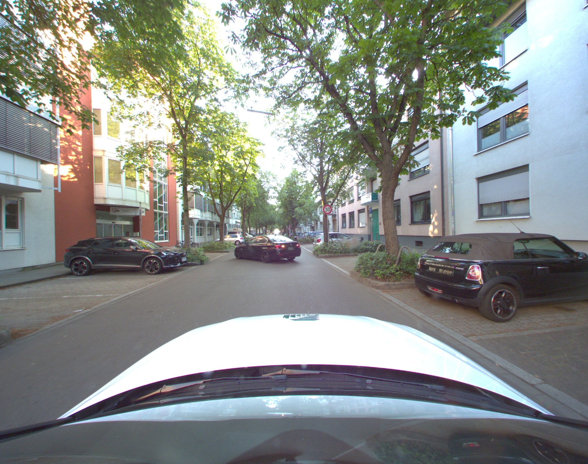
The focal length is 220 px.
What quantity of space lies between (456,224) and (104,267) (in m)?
16.1

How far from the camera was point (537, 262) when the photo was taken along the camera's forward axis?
3872 millimetres

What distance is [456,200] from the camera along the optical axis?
36.7ft

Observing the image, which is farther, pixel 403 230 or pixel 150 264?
pixel 403 230

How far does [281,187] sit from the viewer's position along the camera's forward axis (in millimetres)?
35010

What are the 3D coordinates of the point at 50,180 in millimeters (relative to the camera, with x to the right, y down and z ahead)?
(-11706, -2320, 10377)

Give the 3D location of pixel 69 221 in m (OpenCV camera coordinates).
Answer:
(-12.04, -0.50, 11.57)

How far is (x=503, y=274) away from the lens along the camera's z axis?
3734 millimetres

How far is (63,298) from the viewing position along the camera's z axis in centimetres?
570

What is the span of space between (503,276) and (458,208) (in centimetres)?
900

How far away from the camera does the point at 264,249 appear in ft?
37.2

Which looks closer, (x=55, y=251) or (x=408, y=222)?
(x=55, y=251)

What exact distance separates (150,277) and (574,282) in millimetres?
11430

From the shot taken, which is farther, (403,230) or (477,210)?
(403,230)

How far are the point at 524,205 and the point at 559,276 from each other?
6.21 m

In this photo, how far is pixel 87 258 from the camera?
879 cm

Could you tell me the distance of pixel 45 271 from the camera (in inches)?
363

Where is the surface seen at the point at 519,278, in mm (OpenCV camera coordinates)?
(3884, 826, 3858)

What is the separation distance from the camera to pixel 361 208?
2389 centimetres

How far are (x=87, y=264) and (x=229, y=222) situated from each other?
117ft

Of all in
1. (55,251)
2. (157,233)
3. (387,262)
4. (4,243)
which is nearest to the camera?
(387,262)

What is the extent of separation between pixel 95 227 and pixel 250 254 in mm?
9653

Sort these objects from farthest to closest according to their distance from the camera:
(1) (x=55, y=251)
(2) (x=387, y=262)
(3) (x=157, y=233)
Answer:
(3) (x=157, y=233), (1) (x=55, y=251), (2) (x=387, y=262)
